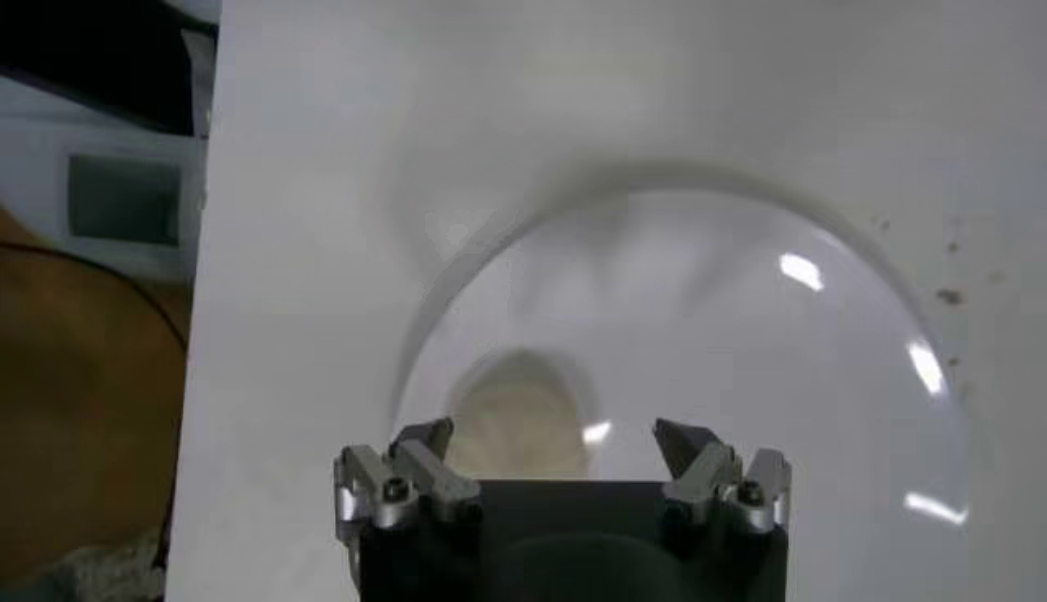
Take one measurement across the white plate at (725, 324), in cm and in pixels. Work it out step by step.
True span ≈ 30.5 cm
Opposite edges: (481, 269), (967, 481)
Apparent span = √((967 − 481)² + (481 − 269)²) = 530 px
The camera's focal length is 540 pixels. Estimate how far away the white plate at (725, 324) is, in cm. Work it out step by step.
Depth = focal length × true span / apparent span = 540 × 30.5 / 530 = 31.1 cm
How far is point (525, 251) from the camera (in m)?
0.293
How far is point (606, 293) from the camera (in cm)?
30.5
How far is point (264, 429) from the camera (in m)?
0.306
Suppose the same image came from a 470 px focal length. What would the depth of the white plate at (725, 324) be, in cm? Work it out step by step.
Depth = focal length × true span / apparent span = 470 × 30.5 / 530 = 27.0 cm
